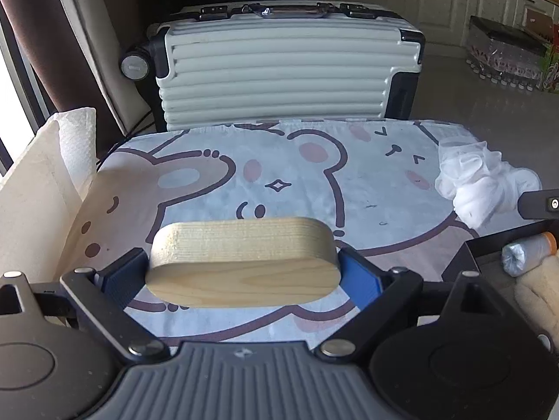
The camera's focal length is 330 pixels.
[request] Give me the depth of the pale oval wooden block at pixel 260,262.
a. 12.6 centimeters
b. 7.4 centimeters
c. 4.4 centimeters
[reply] a.
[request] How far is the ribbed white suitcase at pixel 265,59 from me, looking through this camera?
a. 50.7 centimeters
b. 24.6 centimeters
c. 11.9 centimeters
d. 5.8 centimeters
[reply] a.
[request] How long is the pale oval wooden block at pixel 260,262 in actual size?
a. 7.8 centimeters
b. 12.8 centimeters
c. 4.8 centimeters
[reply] a.
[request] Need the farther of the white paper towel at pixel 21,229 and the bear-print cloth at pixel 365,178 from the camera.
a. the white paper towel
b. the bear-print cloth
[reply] b.
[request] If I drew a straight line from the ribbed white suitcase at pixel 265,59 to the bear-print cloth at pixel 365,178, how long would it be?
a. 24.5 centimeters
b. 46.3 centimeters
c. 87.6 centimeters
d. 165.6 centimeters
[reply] a.
